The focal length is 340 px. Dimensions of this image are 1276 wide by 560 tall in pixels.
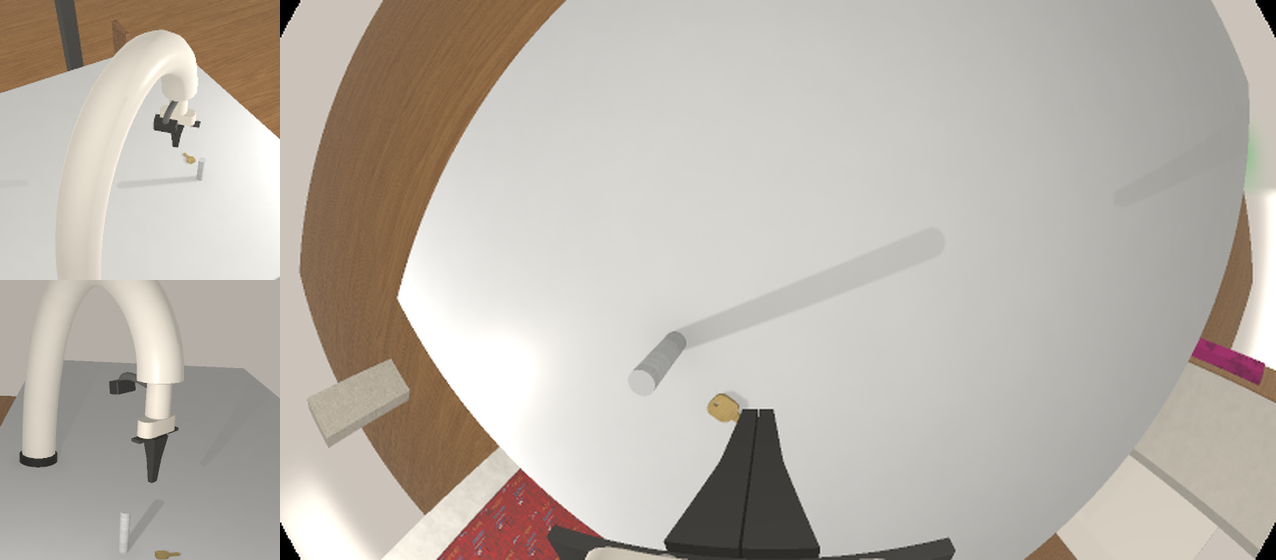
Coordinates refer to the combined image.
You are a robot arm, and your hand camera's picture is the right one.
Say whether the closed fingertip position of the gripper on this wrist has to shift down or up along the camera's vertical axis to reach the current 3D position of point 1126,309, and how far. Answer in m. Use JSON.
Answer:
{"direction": "up", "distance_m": 0.027}

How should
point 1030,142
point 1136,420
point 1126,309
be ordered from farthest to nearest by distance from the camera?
point 1136,420 → point 1126,309 → point 1030,142

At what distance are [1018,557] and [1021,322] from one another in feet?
1.44

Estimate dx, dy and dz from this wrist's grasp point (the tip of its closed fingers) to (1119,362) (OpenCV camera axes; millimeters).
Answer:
(432, 38, 116)

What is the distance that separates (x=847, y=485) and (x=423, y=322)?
51.7 centimetres

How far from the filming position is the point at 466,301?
0.25 meters

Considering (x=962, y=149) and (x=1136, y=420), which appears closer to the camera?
(x=962, y=149)

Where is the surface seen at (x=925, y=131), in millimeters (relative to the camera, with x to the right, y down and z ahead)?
(113, -114, 232)

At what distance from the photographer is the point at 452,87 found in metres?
1.04

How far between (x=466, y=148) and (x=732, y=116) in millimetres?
282

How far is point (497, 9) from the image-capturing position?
97.2 cm

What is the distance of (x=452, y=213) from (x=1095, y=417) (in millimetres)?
778

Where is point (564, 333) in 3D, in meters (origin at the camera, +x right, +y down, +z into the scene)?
(-0.186, 0.047, 0.257)

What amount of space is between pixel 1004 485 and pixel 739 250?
394mm

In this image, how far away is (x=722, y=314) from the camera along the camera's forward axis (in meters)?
0.25

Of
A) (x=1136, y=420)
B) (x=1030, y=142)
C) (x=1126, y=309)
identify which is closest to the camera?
(x=1030, y=142)

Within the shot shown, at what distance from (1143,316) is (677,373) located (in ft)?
1.79

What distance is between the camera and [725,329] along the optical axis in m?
0.26

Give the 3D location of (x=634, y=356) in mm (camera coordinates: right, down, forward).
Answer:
(-116, 63, 260)

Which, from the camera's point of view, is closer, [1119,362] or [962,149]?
[962,149]

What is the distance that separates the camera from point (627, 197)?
0.24 meters

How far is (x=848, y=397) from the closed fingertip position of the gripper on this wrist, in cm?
13.6

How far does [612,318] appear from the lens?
0.26 metres

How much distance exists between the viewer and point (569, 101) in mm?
225

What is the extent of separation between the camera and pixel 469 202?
23.7 centimetres

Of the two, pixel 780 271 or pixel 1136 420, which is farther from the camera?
pixel 1136 420
